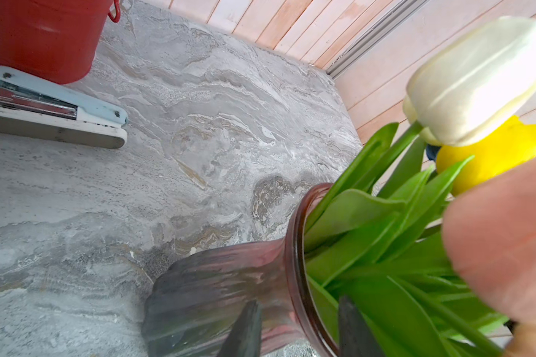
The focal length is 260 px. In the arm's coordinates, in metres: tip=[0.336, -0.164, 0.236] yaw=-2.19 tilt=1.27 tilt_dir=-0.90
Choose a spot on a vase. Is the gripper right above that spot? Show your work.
Vase: pixel (202, 293)
Going straight down, the gripper lands at: (301, 307)
Offset right in the picture: about 0.016 m, ignoring height (the point only appears left of the landing spot because of the viewpoint)
Offset up in the picture: about 0.031 m
Picture right, in the arm's axes = (cos(yaw), sin(yaw)) = (cos(-2.19), sin(-2.19)) = (-0.580, -0.814)
Picture up, in the arm's axes = (-sin(yaw), cos(yaw)) = (0.814, -0.580)
Move = offset right * picture right + offset up * picture up = 0.016 * (-0.580, -0.814) + 0.031 * (0.814, -0.580) = (0.016, -0.031) m
Target = tip + move = (0.336, -0.164) + (0.016, -0.031) = (0.352, -0.195) m
Distance to move = sqrt(0.016^2 + (-0.031)^2) = 0.035 m
Lined up (within 0.02 m)? 0.035 >= 0.02, so no
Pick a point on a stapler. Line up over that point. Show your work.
Stapler: pixel (37, 109)
Going straight down, the gripper lands at: (301, 307)
Offset right in the picture: about -0.143 m
Offset up in the picture: about 0.156 m
Picture right, in the arm's axes = (cos(yaw), sin(yaw)) = (cos(-2.19), sin(-2.19)) = (-0.580, -0.814)
Picture up, in the arm's axes = (-sin(yaw), cos(yaw)) = (0.814, -0.580)
Move = offset right * picture right + offset up * picture up = -0.143 * (-0.580, -0.814) + 0.156 * (0.814, -0.580) = (0.210, 0.026) m
Target = tip + move = (0.336, -0.164) + (0.210, 0.026) = (0.546, -0.138) m
Distance to move = sqrt(0.210^2 + 0.026^2) = 0.212 m
Lined up to begin with (within 0.02 m)? 0.212 >= 0.02, so no
